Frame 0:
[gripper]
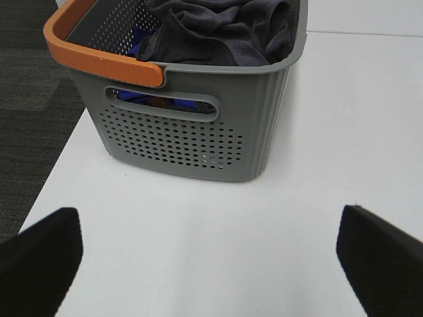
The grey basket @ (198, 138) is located 252 mm from the end effector's fingertips.
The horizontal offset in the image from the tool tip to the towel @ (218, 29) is 19 mm right.
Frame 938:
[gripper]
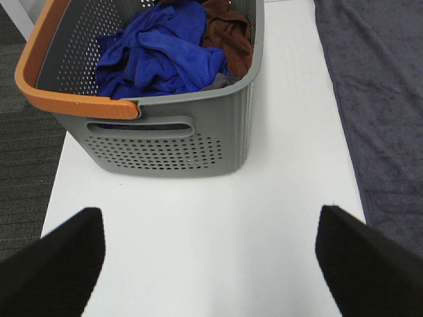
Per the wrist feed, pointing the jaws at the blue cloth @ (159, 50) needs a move up.
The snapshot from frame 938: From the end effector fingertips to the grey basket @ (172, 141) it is 270 mm.
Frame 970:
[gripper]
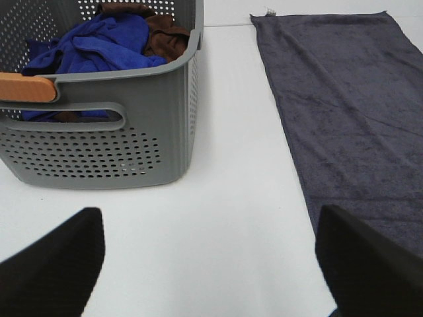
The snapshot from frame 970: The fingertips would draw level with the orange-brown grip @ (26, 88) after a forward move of 175 mm.
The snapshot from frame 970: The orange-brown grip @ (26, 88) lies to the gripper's left.
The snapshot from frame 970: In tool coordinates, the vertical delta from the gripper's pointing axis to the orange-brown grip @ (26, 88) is 18 mm up.
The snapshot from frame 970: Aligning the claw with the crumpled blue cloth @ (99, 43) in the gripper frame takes 154 mm left and 39 mm up.
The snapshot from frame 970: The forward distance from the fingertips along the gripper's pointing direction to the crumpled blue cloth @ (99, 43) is 399 mm.
